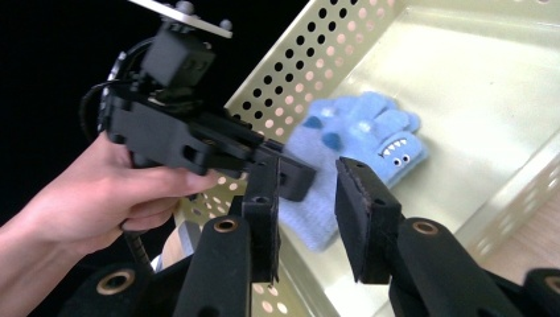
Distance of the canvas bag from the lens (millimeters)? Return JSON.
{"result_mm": null}
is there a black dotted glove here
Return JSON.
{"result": false}
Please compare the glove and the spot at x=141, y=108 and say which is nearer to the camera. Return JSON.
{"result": "spot at x=141, y=108"}
